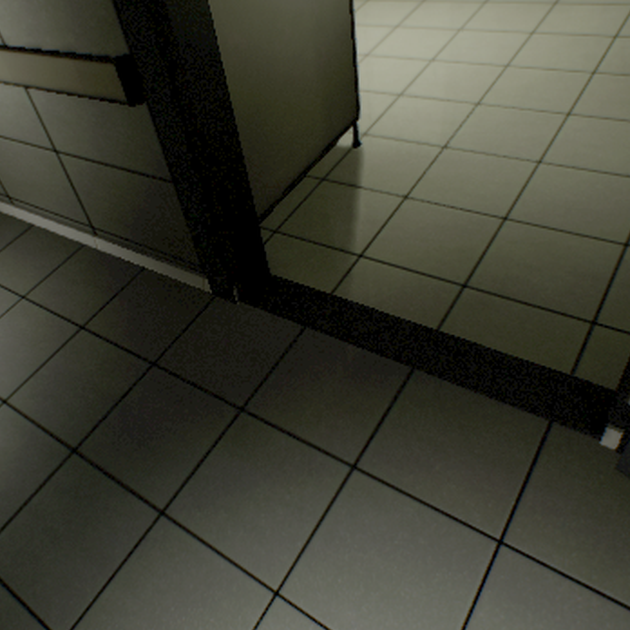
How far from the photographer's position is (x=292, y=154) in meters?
2.93

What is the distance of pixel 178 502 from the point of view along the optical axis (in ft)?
6.85

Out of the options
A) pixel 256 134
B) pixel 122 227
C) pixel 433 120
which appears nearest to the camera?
pixel 256 134

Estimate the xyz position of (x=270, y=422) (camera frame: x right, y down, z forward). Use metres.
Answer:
(-0.19, 0.42, 2.28)

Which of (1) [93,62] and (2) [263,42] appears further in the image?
(2) [263,42]

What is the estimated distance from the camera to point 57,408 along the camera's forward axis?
2.42 m

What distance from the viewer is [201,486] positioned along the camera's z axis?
2.12m

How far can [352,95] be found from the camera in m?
3.27

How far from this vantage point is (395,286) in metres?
2.71

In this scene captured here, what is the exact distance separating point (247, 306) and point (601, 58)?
2.83 m

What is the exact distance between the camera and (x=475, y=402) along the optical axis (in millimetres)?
2270

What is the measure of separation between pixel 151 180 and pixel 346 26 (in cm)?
136

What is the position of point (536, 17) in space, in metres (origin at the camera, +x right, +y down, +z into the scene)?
(1.55, -2.16, 4.40)

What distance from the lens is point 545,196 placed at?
9.93 ft

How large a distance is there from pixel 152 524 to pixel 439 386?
1182 mm

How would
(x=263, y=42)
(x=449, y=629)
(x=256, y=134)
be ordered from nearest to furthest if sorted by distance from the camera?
(x=449, y=629) < (x=263, y=42) < (x=256, y=134)

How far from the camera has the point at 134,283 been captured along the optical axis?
9.60 ft

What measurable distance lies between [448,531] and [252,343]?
3.54 ft

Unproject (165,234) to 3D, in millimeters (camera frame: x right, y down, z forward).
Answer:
(-732, -391, 2696)

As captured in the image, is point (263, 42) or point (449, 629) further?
point (263, 42)

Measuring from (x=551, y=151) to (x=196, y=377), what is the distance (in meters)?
2.23

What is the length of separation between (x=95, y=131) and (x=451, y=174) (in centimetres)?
188
